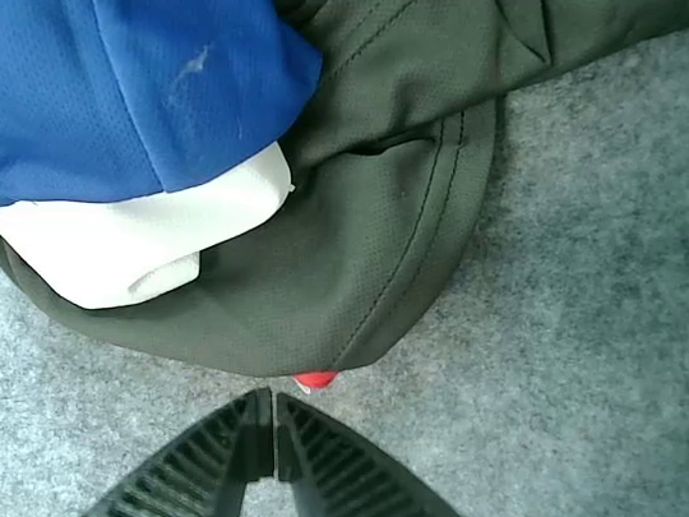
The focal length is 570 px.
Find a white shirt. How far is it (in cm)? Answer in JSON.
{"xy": [140, 238], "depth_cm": 17.3}
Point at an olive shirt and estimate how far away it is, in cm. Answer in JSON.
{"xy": [384, 255], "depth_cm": 17.3}
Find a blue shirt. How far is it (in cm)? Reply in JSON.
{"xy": [91, 91], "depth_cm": 13.4}
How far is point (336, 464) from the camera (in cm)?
10.6
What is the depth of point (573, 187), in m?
0.191
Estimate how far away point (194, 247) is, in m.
0.178
